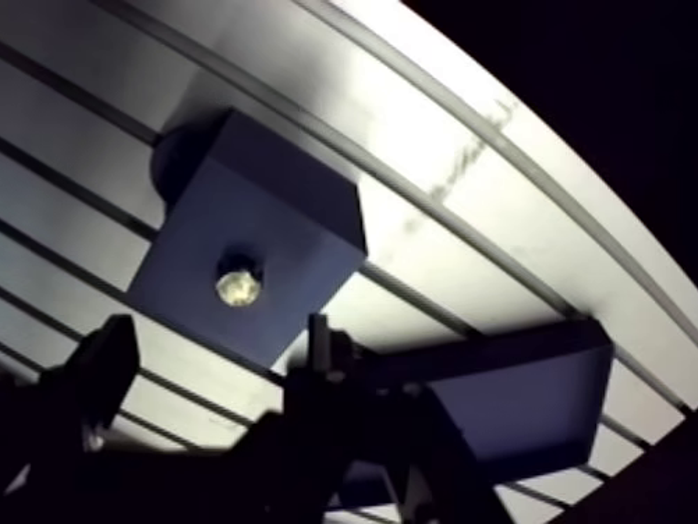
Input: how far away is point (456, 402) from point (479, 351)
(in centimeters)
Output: 5.3
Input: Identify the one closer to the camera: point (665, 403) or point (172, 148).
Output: point (172, 148)
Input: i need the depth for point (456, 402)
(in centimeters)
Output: 35.0
